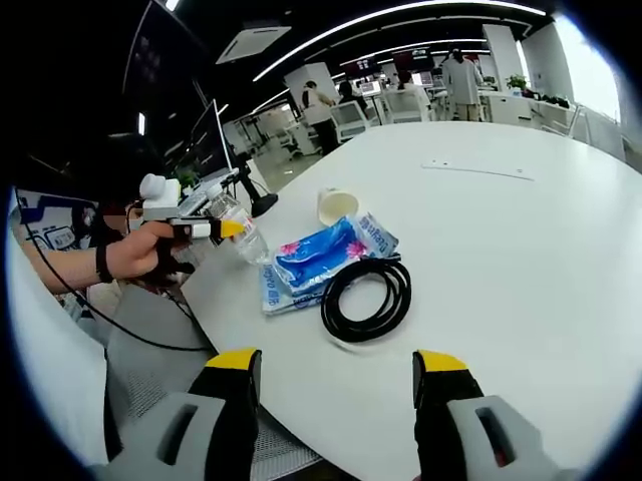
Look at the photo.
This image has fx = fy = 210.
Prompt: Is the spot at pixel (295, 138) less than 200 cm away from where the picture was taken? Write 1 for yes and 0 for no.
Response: 0

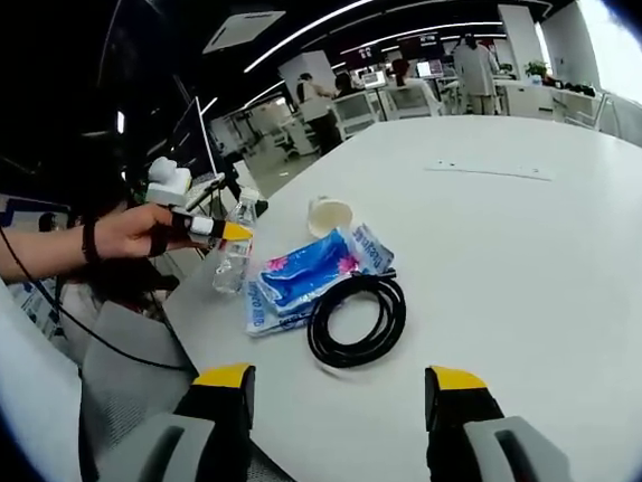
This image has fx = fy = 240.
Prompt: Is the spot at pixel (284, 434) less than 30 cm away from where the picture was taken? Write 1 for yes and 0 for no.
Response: 1

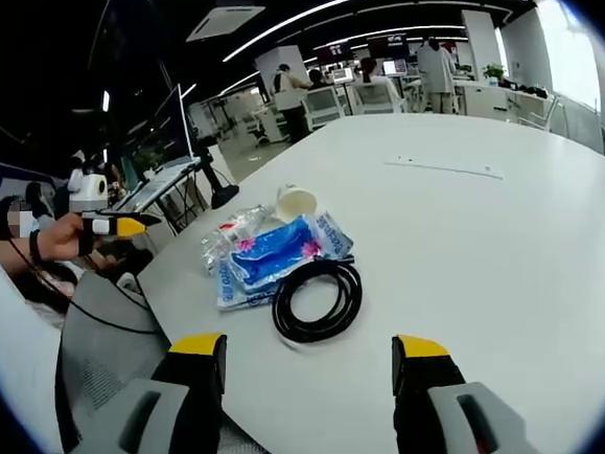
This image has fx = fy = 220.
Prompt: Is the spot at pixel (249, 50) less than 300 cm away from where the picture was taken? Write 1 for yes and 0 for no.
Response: 0

